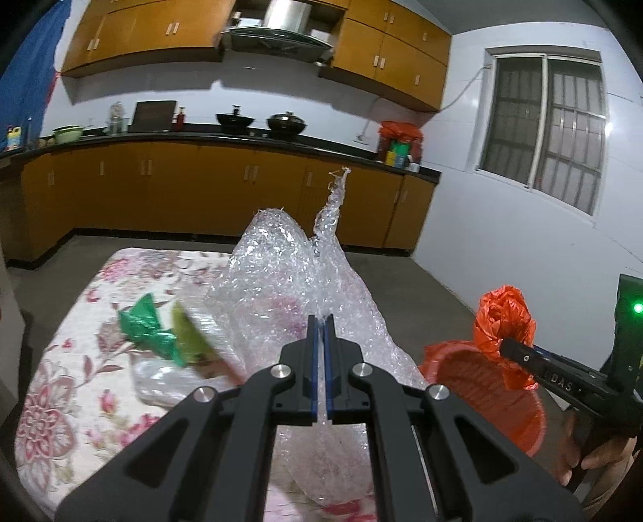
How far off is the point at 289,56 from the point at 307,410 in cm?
235.9

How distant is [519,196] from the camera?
1.183 m

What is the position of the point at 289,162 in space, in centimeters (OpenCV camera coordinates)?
(-20.3, -67.3, 156.1)

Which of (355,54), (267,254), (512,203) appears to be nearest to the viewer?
(267,254)

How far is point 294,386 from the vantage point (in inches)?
2.88

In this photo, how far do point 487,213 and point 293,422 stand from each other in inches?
74.05

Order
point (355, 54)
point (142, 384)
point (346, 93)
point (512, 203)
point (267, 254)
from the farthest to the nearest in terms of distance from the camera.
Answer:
point (346, 93) > point (355, 54) > point (512, 203) > point (142, 384) > point (267, 254)

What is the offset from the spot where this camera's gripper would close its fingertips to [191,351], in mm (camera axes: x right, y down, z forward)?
(-143, 64, 105)

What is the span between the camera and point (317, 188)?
170.1cm

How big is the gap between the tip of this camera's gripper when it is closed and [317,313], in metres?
0.012

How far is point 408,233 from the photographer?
6.928 feet

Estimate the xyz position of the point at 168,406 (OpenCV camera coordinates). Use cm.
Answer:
(-16.6, 15.8, 19.8)

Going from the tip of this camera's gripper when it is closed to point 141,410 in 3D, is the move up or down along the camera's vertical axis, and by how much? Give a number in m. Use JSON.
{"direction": "down", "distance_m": 0.129}

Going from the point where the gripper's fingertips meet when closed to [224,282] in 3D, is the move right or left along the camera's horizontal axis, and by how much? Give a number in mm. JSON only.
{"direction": "left", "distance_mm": 57}

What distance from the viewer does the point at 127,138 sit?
44.19 inches

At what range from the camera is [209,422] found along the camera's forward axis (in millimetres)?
54

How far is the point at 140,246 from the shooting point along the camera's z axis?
1.364 meters

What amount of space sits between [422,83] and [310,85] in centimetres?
101.4

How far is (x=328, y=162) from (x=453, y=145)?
3.735 ft

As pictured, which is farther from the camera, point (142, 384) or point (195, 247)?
point (195, 247)

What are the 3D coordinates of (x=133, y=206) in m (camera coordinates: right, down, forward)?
(-1.313, -0.392, 1.340)

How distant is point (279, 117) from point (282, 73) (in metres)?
0.601

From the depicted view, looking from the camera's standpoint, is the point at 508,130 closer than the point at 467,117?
Yes

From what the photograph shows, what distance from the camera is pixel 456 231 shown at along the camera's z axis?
5.704 feet

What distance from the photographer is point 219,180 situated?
1477mm

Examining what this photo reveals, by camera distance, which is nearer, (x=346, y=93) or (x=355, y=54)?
(x=355, y=54)

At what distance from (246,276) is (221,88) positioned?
7.254ft
